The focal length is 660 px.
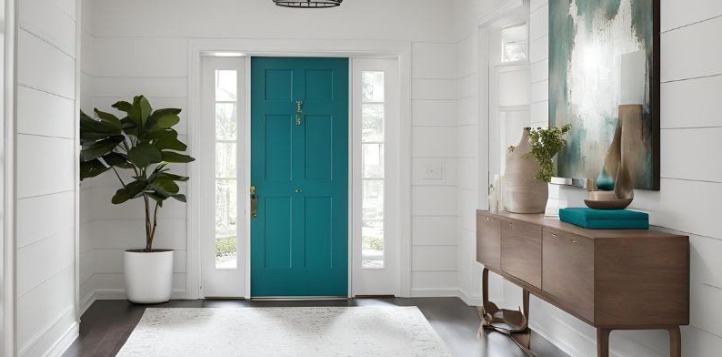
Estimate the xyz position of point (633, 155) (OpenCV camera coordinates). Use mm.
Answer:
(1249, -107, 3049)

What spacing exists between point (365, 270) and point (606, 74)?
9.57ft

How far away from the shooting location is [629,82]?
306 cm

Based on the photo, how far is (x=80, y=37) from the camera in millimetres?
4324

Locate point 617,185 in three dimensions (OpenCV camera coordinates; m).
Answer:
(1.16, 0.03, 3.01)

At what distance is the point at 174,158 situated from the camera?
16.1 ft

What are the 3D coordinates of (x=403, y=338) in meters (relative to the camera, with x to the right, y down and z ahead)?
(0.27, 1.02, 4.21)

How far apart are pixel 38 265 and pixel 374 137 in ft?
9.60

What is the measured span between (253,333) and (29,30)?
2.26m

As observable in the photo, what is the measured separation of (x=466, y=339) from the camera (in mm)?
4220

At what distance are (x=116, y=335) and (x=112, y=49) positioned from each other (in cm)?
233

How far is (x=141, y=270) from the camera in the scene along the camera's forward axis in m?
4.97

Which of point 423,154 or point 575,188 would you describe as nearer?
point 575,188

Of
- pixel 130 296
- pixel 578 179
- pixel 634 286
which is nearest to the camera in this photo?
pixel 634 286

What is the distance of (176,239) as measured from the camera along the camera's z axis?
5298 mm

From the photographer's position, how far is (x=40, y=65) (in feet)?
11.3

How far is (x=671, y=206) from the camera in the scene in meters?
2.84

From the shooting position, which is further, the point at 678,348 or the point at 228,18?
the point at 228,18

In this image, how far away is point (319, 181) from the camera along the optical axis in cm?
549

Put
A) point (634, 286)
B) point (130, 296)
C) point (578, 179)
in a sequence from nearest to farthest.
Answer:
1. point (634, 286)
2. point (578, 179)
3. point (130, 296)

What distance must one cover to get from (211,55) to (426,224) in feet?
7.48

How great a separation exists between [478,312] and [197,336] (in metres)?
1.93
